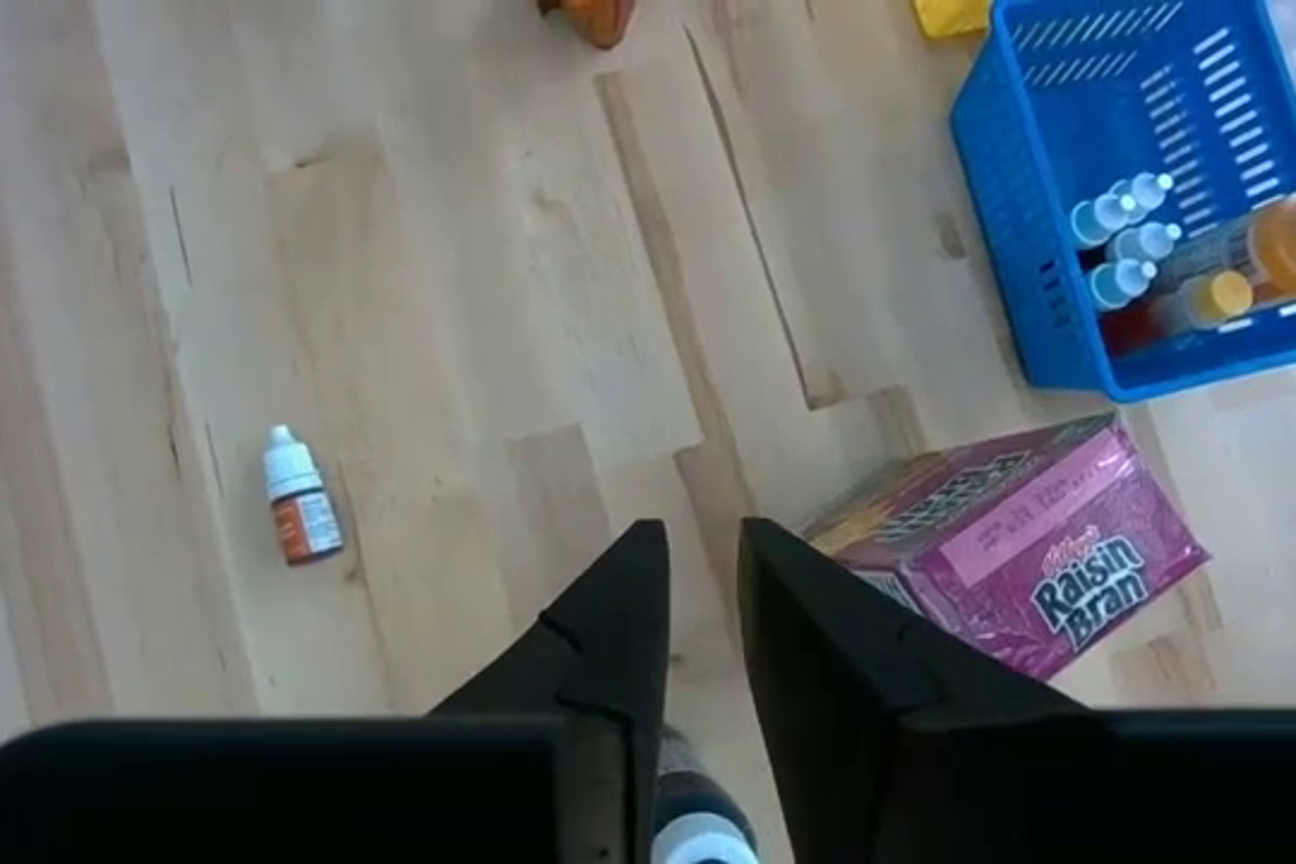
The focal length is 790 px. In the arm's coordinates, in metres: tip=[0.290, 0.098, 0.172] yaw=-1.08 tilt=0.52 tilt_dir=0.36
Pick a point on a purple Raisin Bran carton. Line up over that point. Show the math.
Purple Raisin Bran carton: pixel (1004, 541)
Spot straight below the gripper: (637, 555)
Error right in the image ≈ 0.077 m
Error up in the image ≈ 0.003 m
Image right, in the arm's axes = (cos(yaw), sin(yaw)) = (cos(-1.08), sin(-1.08)) = (0.471, -0.882)
Image up, in the arm's axes = (-sin(yaw), cos(yaw)) = (0.882, 0.471)
Move = error right × image right + error up × image up = 0.077 × (0.471, -0.882) + 0.003 × (0.882, 0.471) = (0.039, -0.067) m
Goal = tip + move = (0.290, 0.098) + (0.039, -0.067) = (0.329, 0.031) m
Length of the move = √(0.039² + (-0.067)²) = 0.078 m
Lined up before moving (within 0.02 m)? 0.078 ≥ 0.02, so no
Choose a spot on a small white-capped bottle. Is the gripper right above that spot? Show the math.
Small white-capped bottle: pixel (301, 495)
Spot straight below the gripper: (637, 555)
Error right in the image ≈ -0.114 m
Error up in the image ≈ 0.019 m
Image right, in the arm's axes = (cos(yaw), sin(yaw)) = (cos(-1.08), sin(-1.08)) = (0.471, -0.882)
Image up, in the arm's axes = (-sin(yaw), cos(yaw)) = (0.882, 0.471)
Move = error right × image right + error up × image up = -0.114 × (0.471, -0.882) + 0.019 × (0.882, 0.471) = (-0.037, 0.109) m
Goal = tip + move = (0.290, 0.098) + (-0.037, 0.109) = (0.253, 0.207) m
Length of the move = √((-0.037)² + 0.109²) = 0.115 m
Lined up (within 0.02 m)? 0.115 ≥ 0.02, so no
